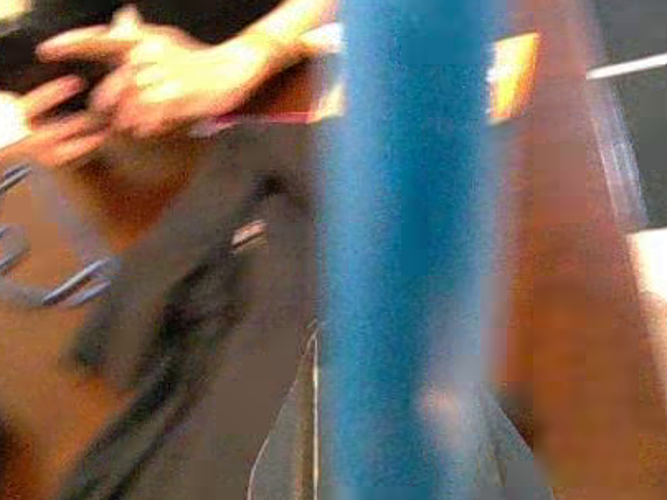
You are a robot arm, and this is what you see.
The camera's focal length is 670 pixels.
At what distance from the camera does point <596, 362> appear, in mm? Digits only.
243
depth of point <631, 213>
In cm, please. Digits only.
29.7
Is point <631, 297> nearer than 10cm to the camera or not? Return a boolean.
False
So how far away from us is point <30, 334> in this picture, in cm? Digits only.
44.1
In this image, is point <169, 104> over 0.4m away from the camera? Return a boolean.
True
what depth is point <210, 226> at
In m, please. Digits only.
0.393
